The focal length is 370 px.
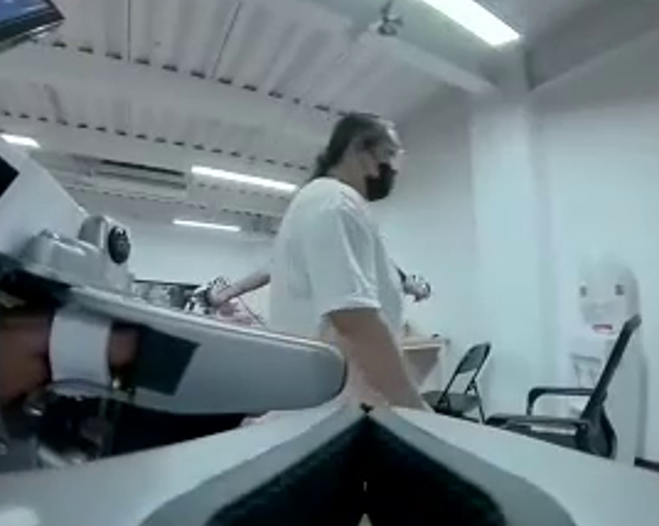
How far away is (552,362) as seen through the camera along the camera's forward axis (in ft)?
6.378

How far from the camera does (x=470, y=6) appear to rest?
1324 mm

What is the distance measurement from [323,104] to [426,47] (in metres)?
1.492

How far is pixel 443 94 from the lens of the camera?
2967mm

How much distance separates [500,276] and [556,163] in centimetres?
82.7

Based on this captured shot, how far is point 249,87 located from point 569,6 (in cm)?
257.4

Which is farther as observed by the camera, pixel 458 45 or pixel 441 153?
pixel 441 153

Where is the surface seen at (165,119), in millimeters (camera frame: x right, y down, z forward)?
(-1775, -1509, 3684)

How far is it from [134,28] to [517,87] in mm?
2743

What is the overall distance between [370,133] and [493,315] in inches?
70.22

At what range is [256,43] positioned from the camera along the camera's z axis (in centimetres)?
245.6

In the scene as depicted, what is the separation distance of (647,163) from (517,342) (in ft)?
4.234

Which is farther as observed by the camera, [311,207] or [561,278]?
[561,278]

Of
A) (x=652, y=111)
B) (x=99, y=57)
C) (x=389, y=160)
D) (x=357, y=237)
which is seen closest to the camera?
(x=357, y=237)

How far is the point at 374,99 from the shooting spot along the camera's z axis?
3.169 metres

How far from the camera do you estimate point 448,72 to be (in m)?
2.142

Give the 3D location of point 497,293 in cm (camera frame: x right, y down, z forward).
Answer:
(107.2, 20.8, 222.1)

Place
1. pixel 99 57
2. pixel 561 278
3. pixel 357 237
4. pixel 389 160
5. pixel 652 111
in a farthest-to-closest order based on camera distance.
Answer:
pixel 99 57 → pixel 561 278 → pixel 652 111 → pixel 389 160 → pixel 357 237

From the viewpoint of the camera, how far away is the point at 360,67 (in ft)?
8.835

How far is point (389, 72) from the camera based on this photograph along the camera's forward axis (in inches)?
107.17

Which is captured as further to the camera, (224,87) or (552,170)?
(224,87)

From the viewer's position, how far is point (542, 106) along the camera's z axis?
213.5cm

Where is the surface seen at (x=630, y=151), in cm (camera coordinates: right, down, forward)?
(167.4, -61.2, 162.3)
